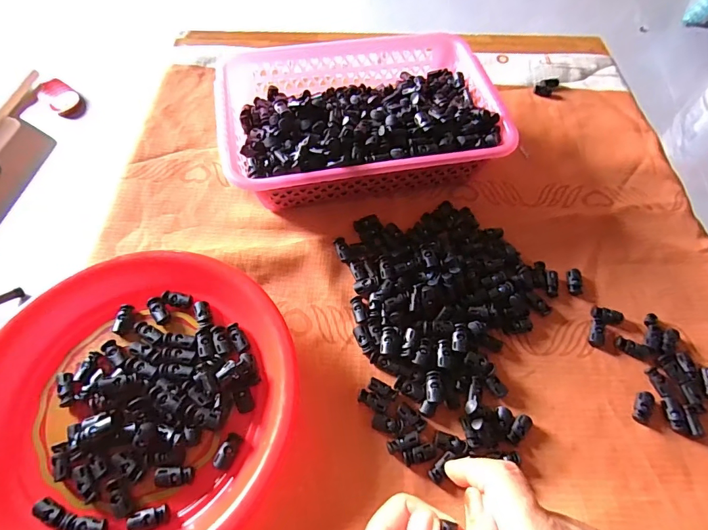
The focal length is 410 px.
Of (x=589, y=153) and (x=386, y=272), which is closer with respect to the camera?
(x=386, y=272)

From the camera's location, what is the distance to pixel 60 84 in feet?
4.131

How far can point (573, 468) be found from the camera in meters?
0.339

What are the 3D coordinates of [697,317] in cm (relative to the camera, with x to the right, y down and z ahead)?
(34.8, 5.3, 41.4)

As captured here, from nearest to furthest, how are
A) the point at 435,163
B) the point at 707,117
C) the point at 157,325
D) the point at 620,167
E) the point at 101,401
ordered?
the point at 101,401
the point at 157,325
the point at 435,163
the point at 620,167
the point at 707,117

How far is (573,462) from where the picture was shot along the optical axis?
341 mm

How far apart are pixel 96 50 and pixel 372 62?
1230mm

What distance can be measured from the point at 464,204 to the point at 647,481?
0.309 m

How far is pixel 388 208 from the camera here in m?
0.460

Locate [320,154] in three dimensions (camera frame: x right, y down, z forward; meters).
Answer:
(-0.032, -0.108, 0.399)

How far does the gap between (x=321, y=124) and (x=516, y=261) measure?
25.4 centimetres

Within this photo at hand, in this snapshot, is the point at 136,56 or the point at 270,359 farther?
the point at 136,56

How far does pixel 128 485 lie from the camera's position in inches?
12.04

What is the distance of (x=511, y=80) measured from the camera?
1.940 feet

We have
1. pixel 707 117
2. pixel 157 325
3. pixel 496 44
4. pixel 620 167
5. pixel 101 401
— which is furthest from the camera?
pixel 707 117

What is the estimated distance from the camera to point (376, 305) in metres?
0.400

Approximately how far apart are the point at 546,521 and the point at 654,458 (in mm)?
214

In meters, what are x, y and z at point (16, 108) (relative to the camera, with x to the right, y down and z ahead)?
(-0.432, -0.200, 0.521)

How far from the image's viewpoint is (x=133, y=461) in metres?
0.311

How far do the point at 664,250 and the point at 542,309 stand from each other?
0.172 metres

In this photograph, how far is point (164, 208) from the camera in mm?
461

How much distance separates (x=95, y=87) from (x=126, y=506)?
4.573 ft

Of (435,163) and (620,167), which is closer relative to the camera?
(435,163)
